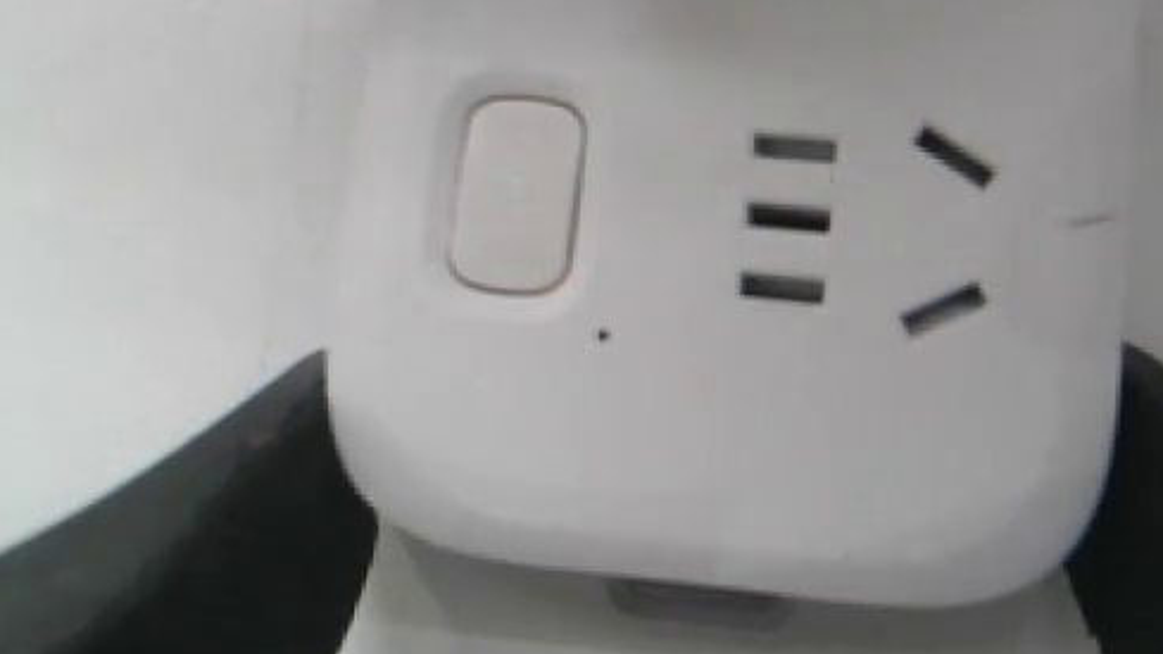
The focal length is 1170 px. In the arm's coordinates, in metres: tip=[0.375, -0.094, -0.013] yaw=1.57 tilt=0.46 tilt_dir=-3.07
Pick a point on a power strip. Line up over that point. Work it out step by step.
Power strip: at (740, 436)
Where the gripper would land: (727, 480)
Offset right in the image ~ 0.001 m
Offset up in the image ~ 0.007 m
Image right, in the arm's axes = (cos(yaw), sin(yaw)) = (cos(1.57), sin(1.57)) = (0.001, 1.000)
Image up, in the arm's axes = (-sin(yaw), cos(yaw)) = (-1.000, 0.001)
Move = offset right * image right + offset up * image up = 0.001 * (0.001, 1.000) + 0.007 * (-1.000, 0.001) = (-0.007, 0.001) m
Target = tip + move = (0.375, -0.094) + (-0.007, 0.001) = (0.368, -0.093) m
Length of the move = sqrt((-0.007)**2 + 0.001**2) = 0.007 m
Lined up before moving (within 0.02 m)? 0.007 < 0.02, so yes
